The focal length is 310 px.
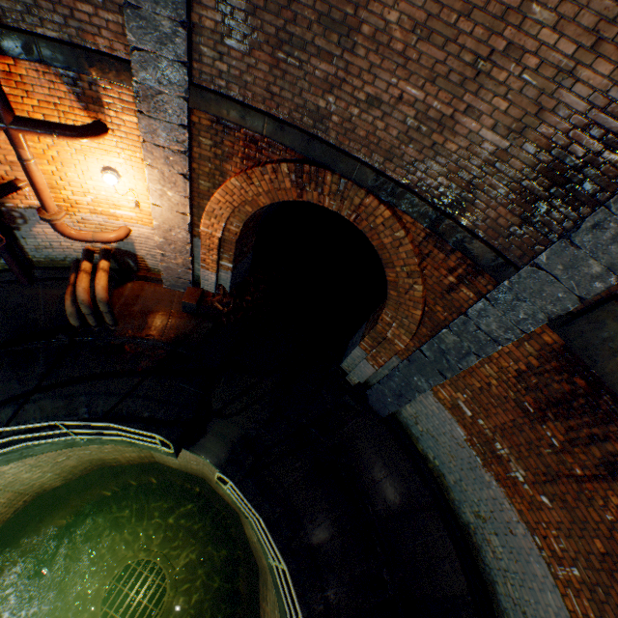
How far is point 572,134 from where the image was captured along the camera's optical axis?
296 centimetres

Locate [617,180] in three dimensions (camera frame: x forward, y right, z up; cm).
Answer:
(291, 291, 122)

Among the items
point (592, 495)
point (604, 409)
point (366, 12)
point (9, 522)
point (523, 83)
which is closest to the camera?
point (523, 83)

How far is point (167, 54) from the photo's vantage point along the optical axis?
144 inches

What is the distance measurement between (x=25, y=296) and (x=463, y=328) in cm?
841

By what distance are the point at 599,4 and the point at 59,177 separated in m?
6.93

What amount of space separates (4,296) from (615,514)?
1065 cm

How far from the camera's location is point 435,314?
500 centimetres

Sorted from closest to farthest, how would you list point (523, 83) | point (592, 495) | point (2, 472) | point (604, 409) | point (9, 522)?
point (523, 83) → point (604, 409) → point (592, 495) → point (2, 472) → point (9, 522)

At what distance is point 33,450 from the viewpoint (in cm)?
561

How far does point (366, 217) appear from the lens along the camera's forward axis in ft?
15.1

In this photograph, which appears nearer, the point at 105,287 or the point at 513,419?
the point at 513,419

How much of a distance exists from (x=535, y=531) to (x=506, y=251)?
431cm

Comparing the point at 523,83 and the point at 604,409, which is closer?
the point at 523,83

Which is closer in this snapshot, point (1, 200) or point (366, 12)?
point (366, 12)

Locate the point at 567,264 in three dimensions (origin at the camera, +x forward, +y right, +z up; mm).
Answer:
(3314, 2771, 482)

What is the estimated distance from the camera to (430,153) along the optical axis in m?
3.76

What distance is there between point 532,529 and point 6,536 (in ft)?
43.4

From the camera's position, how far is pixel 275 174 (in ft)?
15.3

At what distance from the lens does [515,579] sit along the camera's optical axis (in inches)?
200

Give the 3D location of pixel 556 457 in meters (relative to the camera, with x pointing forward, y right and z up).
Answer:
(4.27, 3.43, -2.05)

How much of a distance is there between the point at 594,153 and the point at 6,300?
31.5 feet

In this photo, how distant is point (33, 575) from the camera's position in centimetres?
1147
